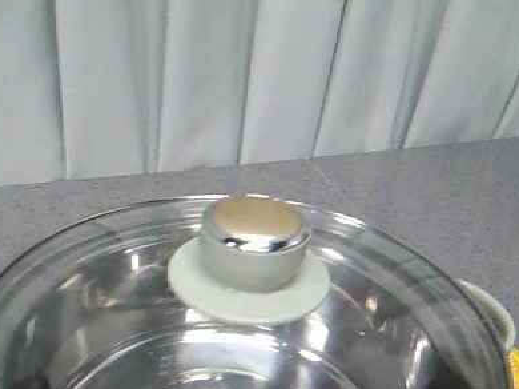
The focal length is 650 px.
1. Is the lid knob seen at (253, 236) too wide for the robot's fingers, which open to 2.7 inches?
No
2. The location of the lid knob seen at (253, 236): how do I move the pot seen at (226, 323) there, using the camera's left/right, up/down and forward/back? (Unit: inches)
Right 0.4 inches, then up 1.4 inches, then back 0.1 inches
